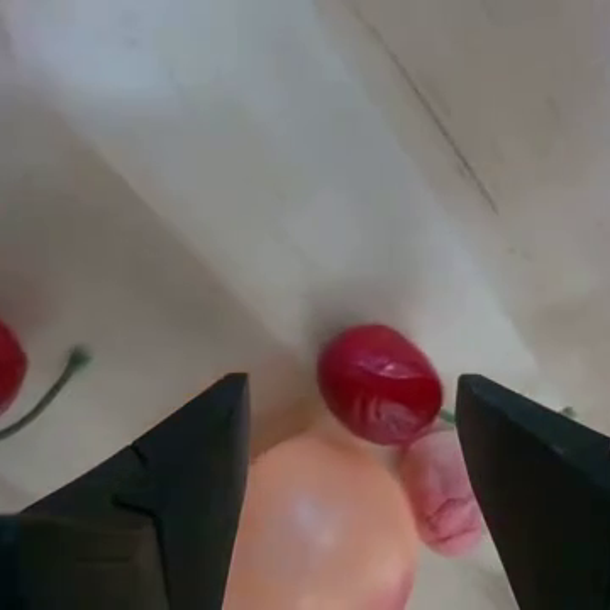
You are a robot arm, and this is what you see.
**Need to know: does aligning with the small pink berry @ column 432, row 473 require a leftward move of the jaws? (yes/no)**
no

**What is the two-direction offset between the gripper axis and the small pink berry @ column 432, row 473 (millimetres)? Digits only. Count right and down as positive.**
[18, 29]

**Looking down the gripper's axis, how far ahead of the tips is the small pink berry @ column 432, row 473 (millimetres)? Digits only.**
14

